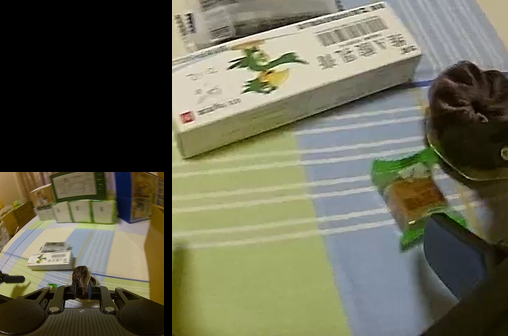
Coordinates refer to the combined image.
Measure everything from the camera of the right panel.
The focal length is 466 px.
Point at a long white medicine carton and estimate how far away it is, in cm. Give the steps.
Position in the image: (290, 78)
Edge pixels: (275, 29), (306, 118)
Apparent size = √((306 - 275)² + (118 - 29)²) = 94 px
Actual size ≈ 4.5 cm
Distance from the camera = focal length × actual size / apparent size = 466 × 4.5 / 94 = 22.3 cm
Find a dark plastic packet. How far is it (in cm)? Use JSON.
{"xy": [257, 10], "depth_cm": 23.7}
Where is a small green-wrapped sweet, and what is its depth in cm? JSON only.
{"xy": [408, 193], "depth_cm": 19.4}
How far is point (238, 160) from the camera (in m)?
0.209
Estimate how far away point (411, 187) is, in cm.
19.5
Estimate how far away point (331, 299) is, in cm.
17.2
